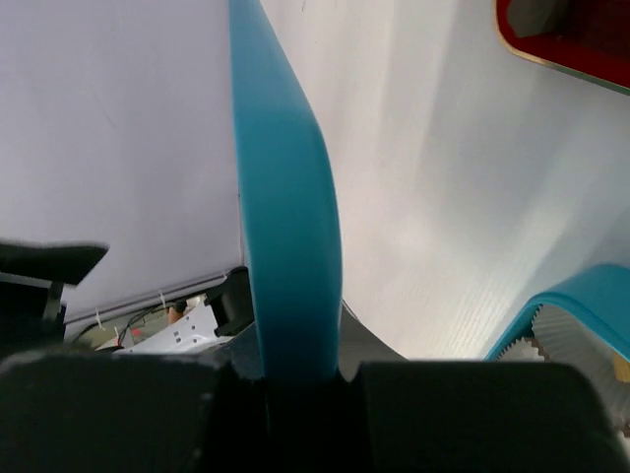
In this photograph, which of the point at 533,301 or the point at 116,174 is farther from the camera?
the point at 116,174

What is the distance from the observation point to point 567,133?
0.711 ft

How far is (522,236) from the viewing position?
260 millimetres

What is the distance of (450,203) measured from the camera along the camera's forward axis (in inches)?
12.16

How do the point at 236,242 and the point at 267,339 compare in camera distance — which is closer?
the point at 267,339

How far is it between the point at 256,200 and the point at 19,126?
66.3 centimetres

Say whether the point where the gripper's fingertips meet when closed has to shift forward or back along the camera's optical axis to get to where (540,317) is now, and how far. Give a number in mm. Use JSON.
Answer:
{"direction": "forward", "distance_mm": 84}

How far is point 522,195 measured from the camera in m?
0.252

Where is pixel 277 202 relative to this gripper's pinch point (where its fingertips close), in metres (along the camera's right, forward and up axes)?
(-0.004, -0.084, 0.024)

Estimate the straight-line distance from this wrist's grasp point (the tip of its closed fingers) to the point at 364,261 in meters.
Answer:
0.305

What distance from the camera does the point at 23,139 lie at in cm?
56.6

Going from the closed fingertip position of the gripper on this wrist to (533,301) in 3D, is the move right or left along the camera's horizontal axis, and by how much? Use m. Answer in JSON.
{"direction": "right", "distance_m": 0.116}

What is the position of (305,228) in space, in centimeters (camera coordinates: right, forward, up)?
(-0.2, 6.6, 0.1)

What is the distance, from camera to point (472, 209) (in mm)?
290

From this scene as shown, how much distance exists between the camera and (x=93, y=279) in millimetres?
779

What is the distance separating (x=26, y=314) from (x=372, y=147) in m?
0.320

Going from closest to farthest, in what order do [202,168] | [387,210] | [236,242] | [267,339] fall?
[267,339] → [387,210] → [202,168] → [236,242]

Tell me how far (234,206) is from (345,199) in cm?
44.4

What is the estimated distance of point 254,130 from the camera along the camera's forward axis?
67 mm

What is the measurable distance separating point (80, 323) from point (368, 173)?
2.426 feet

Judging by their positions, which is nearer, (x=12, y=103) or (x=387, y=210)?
(x=387, y=210)

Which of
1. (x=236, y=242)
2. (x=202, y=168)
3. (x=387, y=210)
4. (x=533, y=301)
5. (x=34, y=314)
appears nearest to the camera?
(x=533, y=301)

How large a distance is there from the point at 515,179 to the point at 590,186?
0.046 m

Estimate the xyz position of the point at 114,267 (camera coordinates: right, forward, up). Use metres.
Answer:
(-0.413, 0.785, -0.064)

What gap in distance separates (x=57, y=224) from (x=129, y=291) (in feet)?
0.746

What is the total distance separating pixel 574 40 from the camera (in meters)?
0.198

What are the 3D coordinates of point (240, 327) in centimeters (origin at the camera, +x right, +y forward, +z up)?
(-10.1, 51.4, -12.2)
